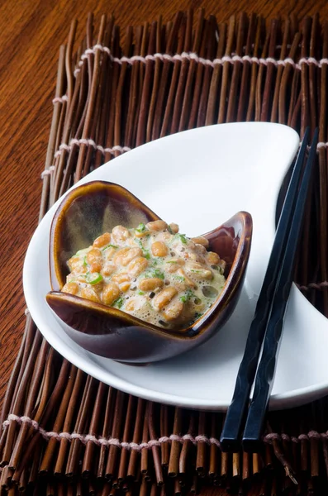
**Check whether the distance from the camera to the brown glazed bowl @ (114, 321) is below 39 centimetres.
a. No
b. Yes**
a

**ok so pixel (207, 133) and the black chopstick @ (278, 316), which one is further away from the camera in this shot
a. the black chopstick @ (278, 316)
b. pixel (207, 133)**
b

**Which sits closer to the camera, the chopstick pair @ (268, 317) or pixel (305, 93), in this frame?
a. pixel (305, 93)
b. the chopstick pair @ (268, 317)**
b

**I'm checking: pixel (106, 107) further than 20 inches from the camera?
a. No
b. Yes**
b

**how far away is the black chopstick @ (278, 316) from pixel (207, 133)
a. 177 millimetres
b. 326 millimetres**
a

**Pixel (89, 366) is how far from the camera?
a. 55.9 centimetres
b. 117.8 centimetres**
a

